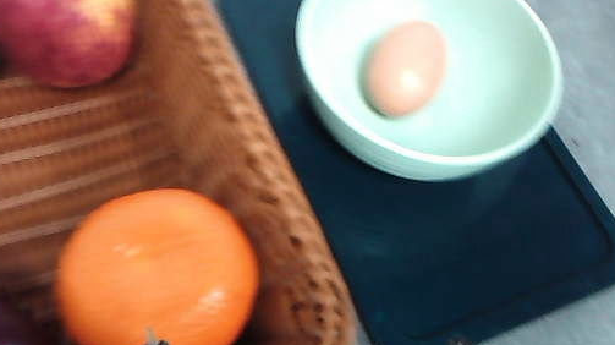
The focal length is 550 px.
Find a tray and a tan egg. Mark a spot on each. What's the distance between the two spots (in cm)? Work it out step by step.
Tray: at (479, 262), depth: about 30.5 cm
Tan egg: at (405, 67), depth: about 31.8 cm
Gap across the image: about 11.7 cm
Depth gap = 31.8 - 30.5 = 1.3 cm
Straight-line distance = sqrt(gap across the image^2 + depth gap^2) = sqrt(11.7^2 + 1.3^2) = 11.8 cm
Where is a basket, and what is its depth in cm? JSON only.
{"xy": [212, 114], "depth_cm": 26.4}
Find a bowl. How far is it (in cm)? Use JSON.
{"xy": [479, 114], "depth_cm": 32.5}
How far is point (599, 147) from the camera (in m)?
0.358
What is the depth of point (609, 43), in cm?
40.0
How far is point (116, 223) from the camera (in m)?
0.213
